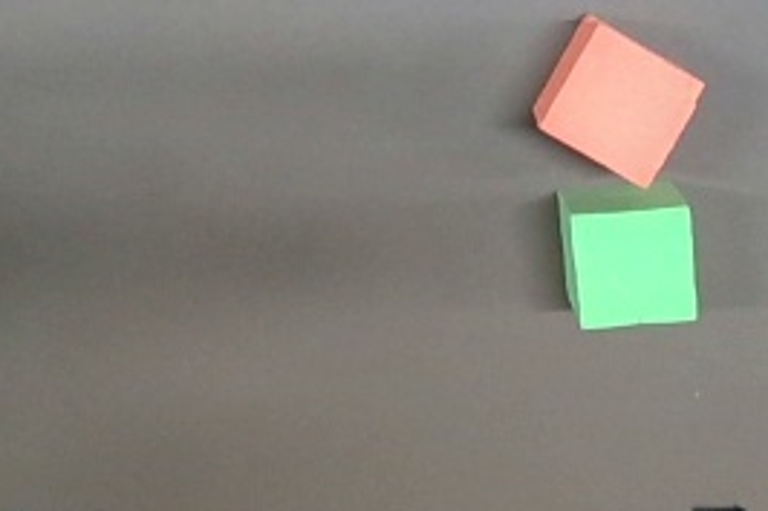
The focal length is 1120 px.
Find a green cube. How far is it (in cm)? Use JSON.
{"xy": [627, 238], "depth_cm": 54.6}
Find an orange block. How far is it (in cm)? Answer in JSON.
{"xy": [616, 102], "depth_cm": 53.4}
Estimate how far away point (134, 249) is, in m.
0.621
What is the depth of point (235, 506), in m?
0.645
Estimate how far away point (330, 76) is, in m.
0.599
